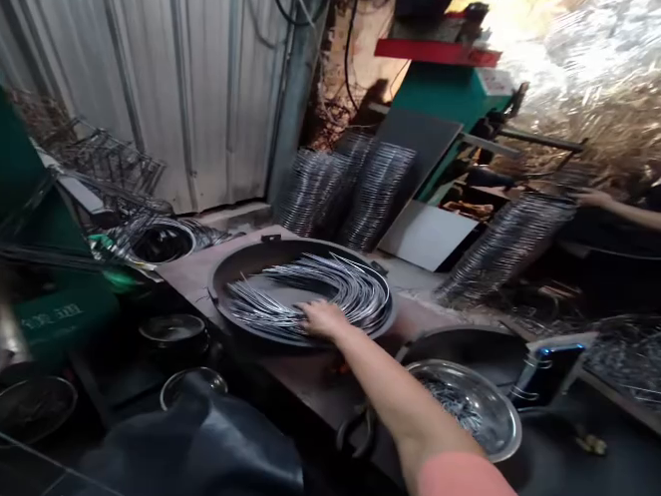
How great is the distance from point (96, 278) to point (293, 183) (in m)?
0.949

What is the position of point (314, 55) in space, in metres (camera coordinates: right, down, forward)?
(-0.075, -0.988, 1.324)

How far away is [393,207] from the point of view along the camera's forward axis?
163.4cm

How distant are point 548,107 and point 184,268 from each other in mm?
3210

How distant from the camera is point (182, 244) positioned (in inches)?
44.46

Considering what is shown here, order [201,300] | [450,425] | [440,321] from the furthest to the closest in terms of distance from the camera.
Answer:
[440,321], [201,300], [450,425]

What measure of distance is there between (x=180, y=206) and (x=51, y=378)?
1.053 meters

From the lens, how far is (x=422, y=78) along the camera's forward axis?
56.85 inches

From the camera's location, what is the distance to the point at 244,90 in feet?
4.228

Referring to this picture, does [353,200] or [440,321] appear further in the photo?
[353,200]

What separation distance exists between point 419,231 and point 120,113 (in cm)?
150.3

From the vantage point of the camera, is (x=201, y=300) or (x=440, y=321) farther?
(x=440, y=321)

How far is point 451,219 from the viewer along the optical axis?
171.8 centimetres

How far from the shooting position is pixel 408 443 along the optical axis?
0.320 meters

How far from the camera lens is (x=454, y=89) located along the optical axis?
142.9 cm

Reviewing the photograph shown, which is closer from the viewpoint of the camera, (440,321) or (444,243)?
(440,321)

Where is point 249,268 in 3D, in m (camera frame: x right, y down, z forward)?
(-0.201, 0.068, 0.757)

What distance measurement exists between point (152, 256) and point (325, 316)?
3.146 feet

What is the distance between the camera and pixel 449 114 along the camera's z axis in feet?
4.743

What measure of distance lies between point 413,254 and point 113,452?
5.496 ft

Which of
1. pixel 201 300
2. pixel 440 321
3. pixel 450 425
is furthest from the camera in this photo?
pixel 440 321

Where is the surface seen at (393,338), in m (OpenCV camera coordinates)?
(0.136, 0.266, 0.714)

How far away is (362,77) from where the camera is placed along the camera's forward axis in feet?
6.512
